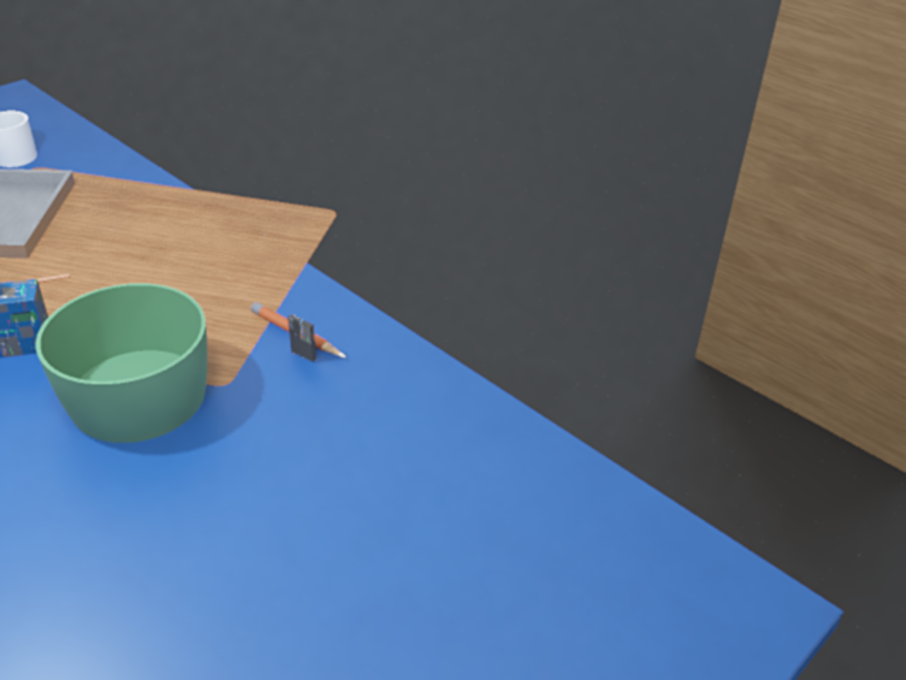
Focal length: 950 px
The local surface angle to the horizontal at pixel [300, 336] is 90°.
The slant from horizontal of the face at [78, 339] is 82°.
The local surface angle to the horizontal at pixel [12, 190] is 0°.
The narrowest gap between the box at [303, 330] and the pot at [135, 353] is 0.094 m.
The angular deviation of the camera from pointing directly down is 51°.
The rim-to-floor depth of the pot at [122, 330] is 0.084 m.
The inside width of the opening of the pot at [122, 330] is 0.160 m.
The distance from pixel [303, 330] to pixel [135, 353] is 0.197 m.
